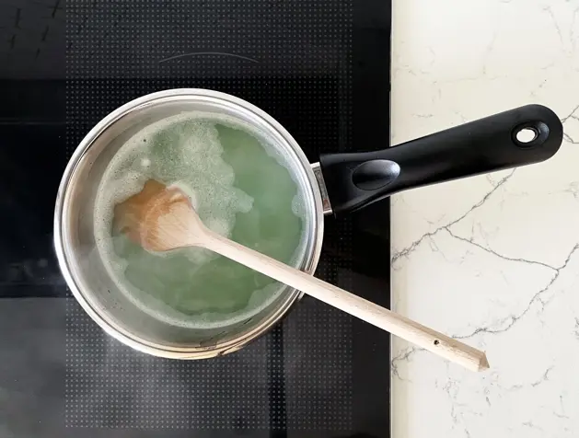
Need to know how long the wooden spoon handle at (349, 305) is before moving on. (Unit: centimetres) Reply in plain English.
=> I'd say 19.2 centimetres.
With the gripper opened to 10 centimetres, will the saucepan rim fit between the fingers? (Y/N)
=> N
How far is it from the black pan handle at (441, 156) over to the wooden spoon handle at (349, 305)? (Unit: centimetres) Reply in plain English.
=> Around 11.1 centimetres.
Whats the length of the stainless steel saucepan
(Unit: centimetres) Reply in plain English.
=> Roughly 35.4 centimetres.
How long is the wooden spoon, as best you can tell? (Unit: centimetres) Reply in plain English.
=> About 27.1 centimetres.
